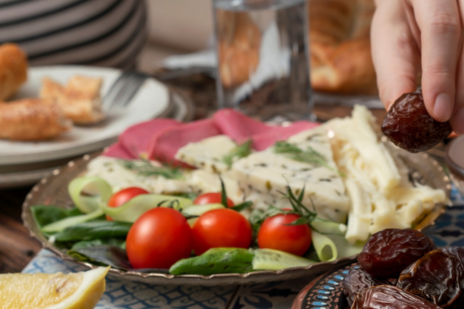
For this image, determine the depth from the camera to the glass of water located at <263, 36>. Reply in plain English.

The glass of water located at <263, 36> is at a depth of 33.1 inches.

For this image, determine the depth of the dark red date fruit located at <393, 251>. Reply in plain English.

The dark red date fruit located at <393, 251> is at a depth of 21.7 inches.

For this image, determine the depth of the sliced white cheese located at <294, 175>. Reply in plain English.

The sliced white cheese located at <294, 175> is at a depth of 25.8 inches.

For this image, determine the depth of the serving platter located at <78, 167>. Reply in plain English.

The serving platter located at <78, 167> is at a depth of 29.4 inches.

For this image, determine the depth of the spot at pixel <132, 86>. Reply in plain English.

The spot at pixel <132, 86> is at a depth of 36.3 inches.

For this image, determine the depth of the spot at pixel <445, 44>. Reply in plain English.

The spot at pixel <445, 44> is at a depth of 22.7 inches.

